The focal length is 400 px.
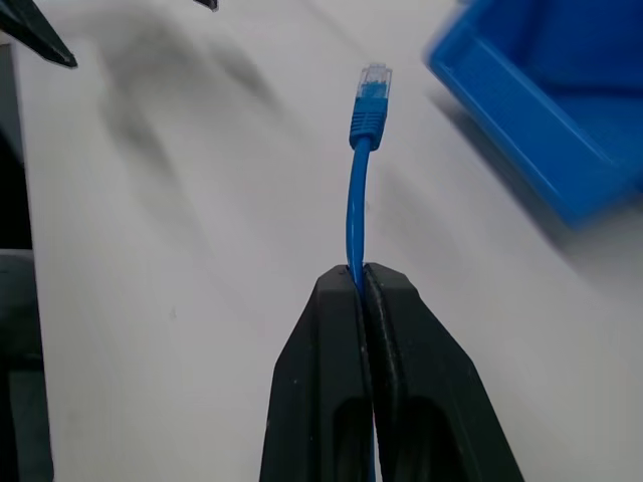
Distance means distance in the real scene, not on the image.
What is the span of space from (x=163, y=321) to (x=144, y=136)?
0.12 meters

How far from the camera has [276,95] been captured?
0.25m

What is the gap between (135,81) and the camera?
0.26m

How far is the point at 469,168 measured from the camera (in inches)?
8.34

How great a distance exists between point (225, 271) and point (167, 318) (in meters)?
0.03

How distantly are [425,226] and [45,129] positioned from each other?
0.23 m

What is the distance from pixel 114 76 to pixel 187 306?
7.18 inches

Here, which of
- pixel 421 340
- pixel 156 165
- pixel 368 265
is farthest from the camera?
pixel 156 165

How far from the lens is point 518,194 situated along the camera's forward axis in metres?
0.20

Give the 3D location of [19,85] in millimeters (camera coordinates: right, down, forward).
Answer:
(-200, -104, 264)

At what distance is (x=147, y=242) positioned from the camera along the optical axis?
0.20 meters

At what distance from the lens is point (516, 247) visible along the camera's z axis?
7.41 inches

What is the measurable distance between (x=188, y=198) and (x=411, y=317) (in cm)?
16.8

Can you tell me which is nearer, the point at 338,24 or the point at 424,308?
the point at 424,308

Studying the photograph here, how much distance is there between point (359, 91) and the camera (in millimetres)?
116

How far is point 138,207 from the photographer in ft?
0.69

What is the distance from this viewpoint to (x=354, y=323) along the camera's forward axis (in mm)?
70

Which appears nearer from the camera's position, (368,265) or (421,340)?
(421,340)

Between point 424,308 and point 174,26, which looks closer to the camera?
point 424,308

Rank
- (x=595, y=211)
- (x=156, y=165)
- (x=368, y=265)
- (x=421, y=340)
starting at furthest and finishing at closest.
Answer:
(x=156, y=165) > (x=595, y=211) > (x=368, y=265) > (x=421, y=340)

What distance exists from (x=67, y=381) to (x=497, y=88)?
0.24 m

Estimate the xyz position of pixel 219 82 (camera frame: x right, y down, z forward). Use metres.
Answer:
(-0.064, -0.104, 0.260)

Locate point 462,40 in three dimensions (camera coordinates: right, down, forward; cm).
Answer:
(7.5, -10.2, 20.0)
